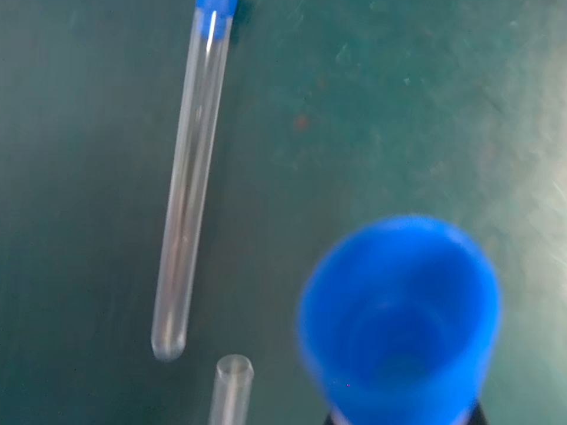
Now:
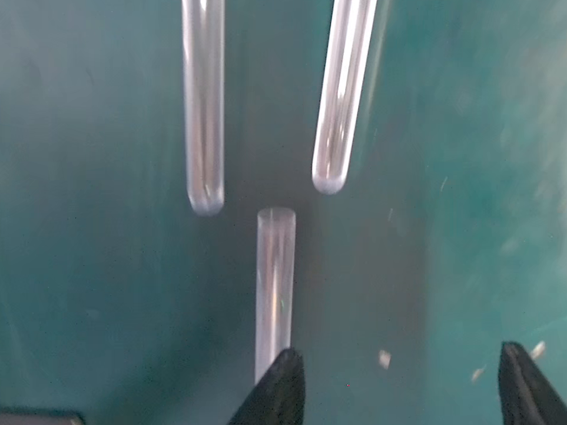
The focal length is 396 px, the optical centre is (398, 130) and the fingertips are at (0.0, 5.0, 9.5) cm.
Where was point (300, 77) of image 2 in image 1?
[268, 254]
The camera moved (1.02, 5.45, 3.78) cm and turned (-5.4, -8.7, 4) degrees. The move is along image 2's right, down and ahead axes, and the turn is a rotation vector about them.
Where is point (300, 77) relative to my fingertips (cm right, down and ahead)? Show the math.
Match in image 1: (268, 254)
Lens distortion: small, but non-square pixels can throw off triangulation
Estimated depth ≈ 15.2 cm
Right of the camera = (x - centre x) · depth / focal length = (300 - 398) · 15.2 / 396 = -3.8 cm
Down from the camera = (y - centre y) · depth / focal length = (77 - 130) · 15.2 / 396 = -2.0 cm
Offset = (right, down, depth) - fingertips = (-3.8, -2.0, 15.2) - (0.0, 5.0, 9.5) = (-3.8, -7.0, 5.7) cm
Would closing now pinch that exact spot? no
